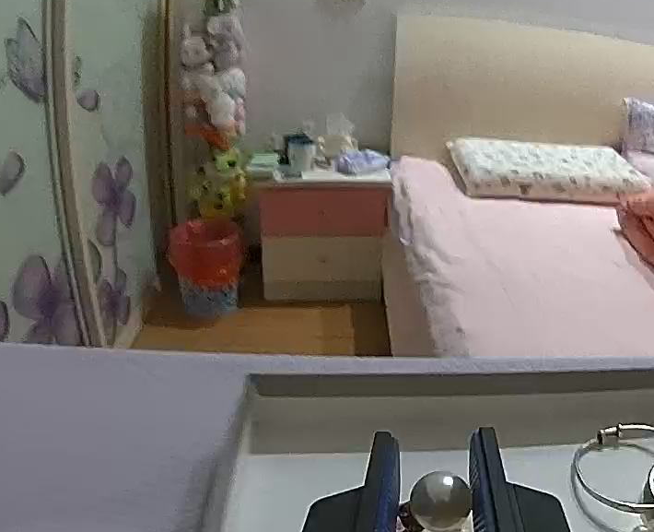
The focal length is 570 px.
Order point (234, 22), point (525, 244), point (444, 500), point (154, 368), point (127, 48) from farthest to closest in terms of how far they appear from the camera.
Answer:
point (234, 22) > point (127, 48) > point (525, 244) > point (154, 368) > point (444, 500)

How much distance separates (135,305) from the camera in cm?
189.5

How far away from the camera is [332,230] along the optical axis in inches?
76.66

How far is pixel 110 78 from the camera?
5.257ft

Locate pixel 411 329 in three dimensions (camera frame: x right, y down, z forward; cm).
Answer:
(19.6, 14.8, 131.8)

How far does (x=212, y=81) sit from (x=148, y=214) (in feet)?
1.723

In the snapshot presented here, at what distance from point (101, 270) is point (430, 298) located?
3.275 ft

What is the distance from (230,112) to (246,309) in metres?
0.697

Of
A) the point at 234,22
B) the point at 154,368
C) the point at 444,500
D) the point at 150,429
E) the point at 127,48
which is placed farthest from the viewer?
the point at 234,22

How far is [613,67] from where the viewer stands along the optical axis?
1.942 m

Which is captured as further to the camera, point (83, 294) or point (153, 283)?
point (153, 283)

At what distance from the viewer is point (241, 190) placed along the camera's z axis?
2.070 m

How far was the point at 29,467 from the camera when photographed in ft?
0.885

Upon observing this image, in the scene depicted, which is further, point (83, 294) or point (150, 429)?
point (83, 294)

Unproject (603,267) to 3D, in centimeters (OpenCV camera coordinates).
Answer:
(66.6, -0.2, 126.3)

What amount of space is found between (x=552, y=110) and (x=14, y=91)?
182.6 centimetres

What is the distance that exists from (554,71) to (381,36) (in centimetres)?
67.4

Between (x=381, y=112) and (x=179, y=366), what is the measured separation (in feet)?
6.257

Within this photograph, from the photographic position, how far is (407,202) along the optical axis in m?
1.711

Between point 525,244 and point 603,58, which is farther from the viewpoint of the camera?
point 603,58

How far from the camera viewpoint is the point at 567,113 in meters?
2.017

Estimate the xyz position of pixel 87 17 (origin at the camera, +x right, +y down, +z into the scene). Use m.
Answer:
(-0.691, -0.685, 1.376)

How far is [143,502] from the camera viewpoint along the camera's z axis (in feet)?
0.827
